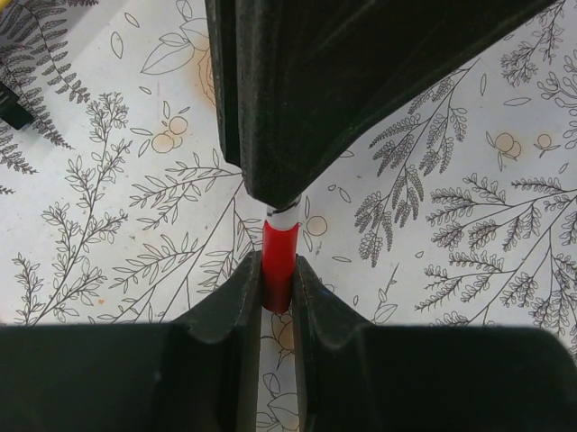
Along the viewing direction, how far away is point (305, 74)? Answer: Around 6.6 centimetres.
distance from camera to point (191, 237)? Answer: That's 15.3 centimetres.
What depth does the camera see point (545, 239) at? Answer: About 16.5 centimetres.
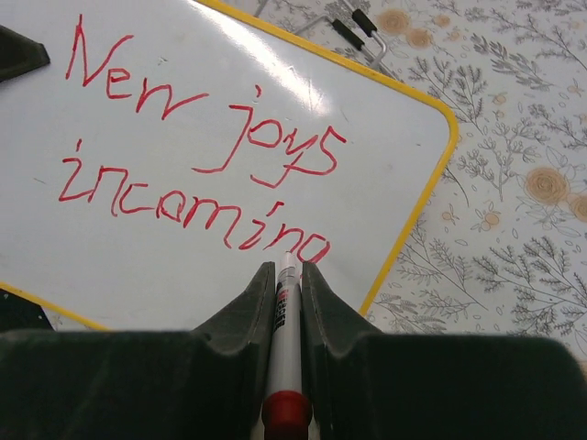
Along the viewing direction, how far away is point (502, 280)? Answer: Around 33.1 centimetres.
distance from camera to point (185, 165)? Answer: That's 26.8 centimetres.
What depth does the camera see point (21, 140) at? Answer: About 27.5 centimetres.
